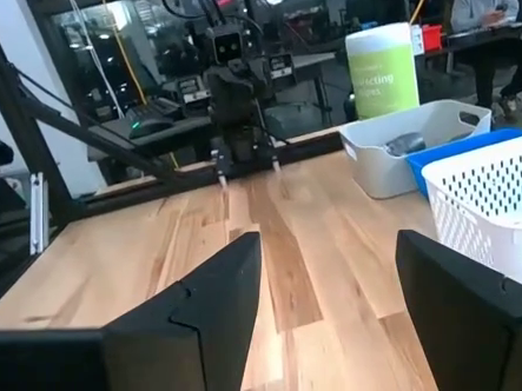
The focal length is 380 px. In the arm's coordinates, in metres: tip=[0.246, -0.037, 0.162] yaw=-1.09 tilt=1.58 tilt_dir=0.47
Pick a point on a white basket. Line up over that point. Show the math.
White basket: pixel (501, 189)
Going straight down, the gripper lands: below the image
Gap right in the image ≈ 0.182 m
Gap up in the image ≈ 0.283 m
Image right, in the arm's axes = (cos(yaw), sin(yaw)) = (cos(-1.09), sin(-1.09)) = (0.462, -0.887)
Image up, in the arm's axes = (-sin(yaw), cos(yaw)) = (0.887, 0.462)
Move = gap right × image right + gap up × image up = 0.182 × (0.462, -0.887) + 0.283 × (0.887, 0.462) = (0.335, -0.031) m
New position = tip + move = (0.246, -0.037) + (0.335, -0.031) = (0.581, -0.068) m
Length of the move = √(0.335² + (-0.031)²) = 0.336 m
Already lined up (within 0.02 m)? 0.336 ≥ 0.02, so no
